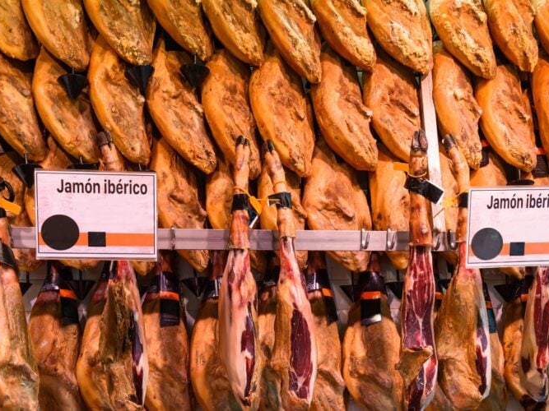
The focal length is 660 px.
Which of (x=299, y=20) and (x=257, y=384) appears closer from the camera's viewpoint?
(x=257, y=384)

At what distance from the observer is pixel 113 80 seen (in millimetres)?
2743

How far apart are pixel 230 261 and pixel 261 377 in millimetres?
555

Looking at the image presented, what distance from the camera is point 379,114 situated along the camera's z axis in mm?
2983

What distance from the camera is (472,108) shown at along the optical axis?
3094 millimetres

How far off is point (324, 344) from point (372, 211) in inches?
25.0

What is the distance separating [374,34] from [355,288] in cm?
116

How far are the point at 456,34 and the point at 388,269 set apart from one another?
114 cm

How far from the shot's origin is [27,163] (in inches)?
106

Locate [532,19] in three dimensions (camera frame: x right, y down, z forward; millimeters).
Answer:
(1266, -916, 3250)

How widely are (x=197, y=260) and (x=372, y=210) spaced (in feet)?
2.72

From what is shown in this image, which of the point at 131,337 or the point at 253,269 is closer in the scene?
the point at 131,337

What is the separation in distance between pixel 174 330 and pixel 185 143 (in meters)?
0.77

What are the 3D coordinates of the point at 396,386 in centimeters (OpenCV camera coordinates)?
(51, 76, 279)

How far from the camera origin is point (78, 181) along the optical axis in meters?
2.28

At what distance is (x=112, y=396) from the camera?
7.76ft

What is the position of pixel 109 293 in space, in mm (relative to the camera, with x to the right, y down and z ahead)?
(-578, 308, 2338)

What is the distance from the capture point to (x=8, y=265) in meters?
2.33

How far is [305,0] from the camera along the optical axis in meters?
3.04

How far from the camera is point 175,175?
2.81 metres

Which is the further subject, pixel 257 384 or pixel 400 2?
pixel 400 2
